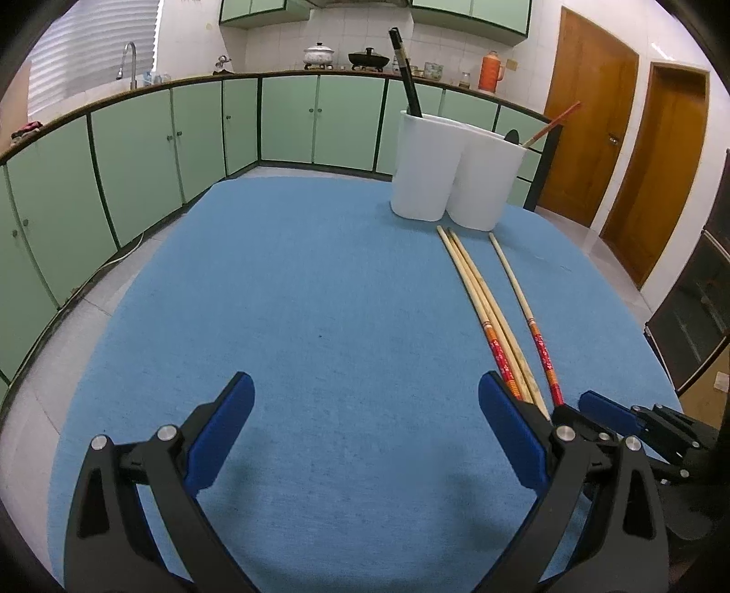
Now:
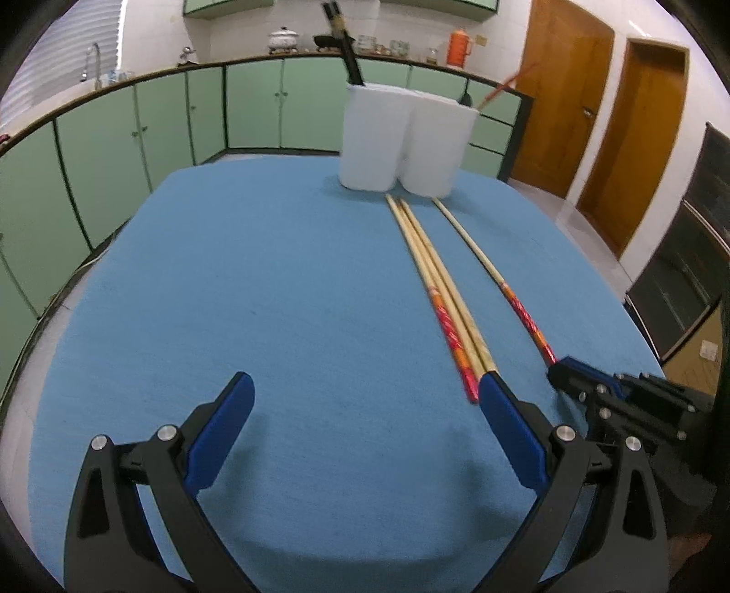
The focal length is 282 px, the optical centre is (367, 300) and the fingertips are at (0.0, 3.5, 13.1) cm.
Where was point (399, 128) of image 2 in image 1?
[453, 161]
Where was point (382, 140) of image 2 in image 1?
[436, 172]
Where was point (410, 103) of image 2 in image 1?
[466, 137]
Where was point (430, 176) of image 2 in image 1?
[478, 210]
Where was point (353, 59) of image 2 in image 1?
[415, 91]
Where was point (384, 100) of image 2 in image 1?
[441, 133]
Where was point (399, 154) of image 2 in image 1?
[452, 186]
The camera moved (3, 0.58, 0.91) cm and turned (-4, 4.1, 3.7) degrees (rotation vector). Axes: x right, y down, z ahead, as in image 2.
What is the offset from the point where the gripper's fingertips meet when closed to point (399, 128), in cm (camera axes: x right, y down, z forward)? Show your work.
Match in image 1: (453, 161)
Lens distortion: too large to triangulate
Depth by eye ≈ 25.3 cm
Right of the camera ≈ 3.3 cm
Down from the camera ≈ -17.9 cm
Offset = (right, down, depth) - fingertips = (3.3, -17.9, 25.3) - (0.0, 3.5, 13.1) = (3.3, -21.4, 12.2) cm
Would closing now pinch that exact spot? no
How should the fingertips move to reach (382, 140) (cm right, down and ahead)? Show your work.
Match in image 1: (436, 172)
Lens distortion: too large to triangulate
Depth by eye ≈ 26.0 cm
Right of the camera ≈ 1.5 cm
Down from the camera ≈ -16.7 cm
Offset = (right, down, depth) - fingertips = (1.5, -16.7, 26.0) - (0.0, 3.5, 13.1) = (1.5, -20.2, 12.9) cm
Would closing now pinch that exact spot? no
